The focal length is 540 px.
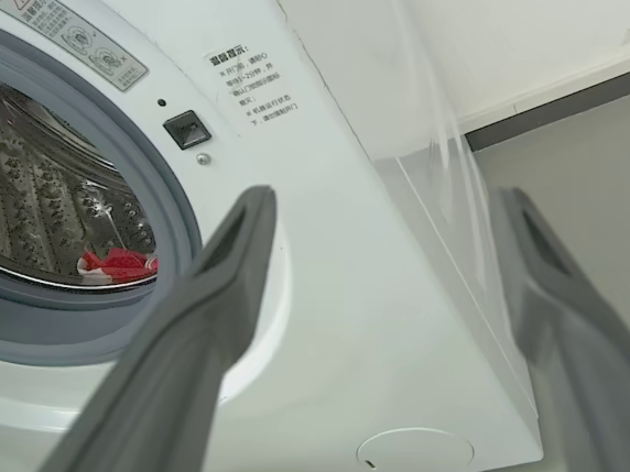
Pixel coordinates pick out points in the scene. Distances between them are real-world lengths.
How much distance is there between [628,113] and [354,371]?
0.692 metres

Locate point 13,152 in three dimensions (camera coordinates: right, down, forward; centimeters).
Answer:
(-39.5, -11.2, 74.7)

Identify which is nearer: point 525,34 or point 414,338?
point 414,338

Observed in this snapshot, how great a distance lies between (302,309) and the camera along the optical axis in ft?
1.373

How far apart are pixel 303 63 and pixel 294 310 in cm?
20.0

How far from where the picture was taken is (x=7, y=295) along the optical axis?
23.04 inches

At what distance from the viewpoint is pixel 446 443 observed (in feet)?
1.759

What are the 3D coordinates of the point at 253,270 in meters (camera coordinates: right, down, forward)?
(-0.010, 0.006, 0.096)

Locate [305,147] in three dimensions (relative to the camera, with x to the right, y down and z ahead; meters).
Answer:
(-0.006, -0.053, 0.322)

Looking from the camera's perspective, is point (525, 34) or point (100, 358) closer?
point (100, 358)

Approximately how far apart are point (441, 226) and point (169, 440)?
39.7 cm

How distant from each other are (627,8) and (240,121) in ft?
2.480

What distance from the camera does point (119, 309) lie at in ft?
1.817

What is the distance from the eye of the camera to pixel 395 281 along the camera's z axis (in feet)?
1.280

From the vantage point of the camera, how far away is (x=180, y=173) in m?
0.373

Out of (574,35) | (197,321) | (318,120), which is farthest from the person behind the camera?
(574,35)

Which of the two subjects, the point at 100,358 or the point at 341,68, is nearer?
the point at 341,68

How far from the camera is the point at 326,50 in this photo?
316 millimetres

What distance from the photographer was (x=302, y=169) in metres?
0.333

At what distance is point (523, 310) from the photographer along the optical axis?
3.55 inches

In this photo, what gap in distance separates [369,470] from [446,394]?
15.7 centimetres

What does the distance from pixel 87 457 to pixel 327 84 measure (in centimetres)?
25.6

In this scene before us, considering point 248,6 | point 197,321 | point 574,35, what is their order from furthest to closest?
point 574,35 > point 248,6 > point 197,321
